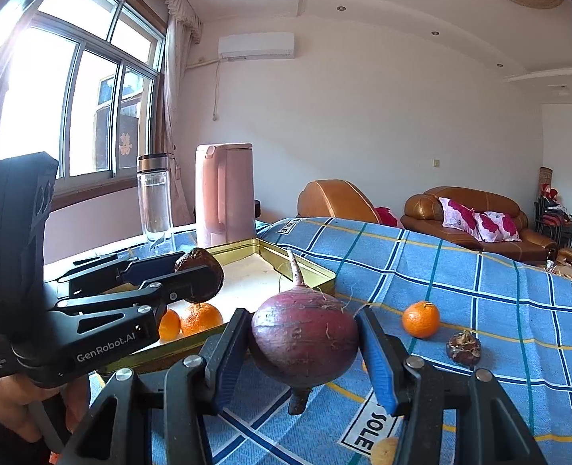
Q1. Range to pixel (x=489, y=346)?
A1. ~19.2 cm.

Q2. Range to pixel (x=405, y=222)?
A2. ~234.9 cm.

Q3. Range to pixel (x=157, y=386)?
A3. ~6.3 cm.

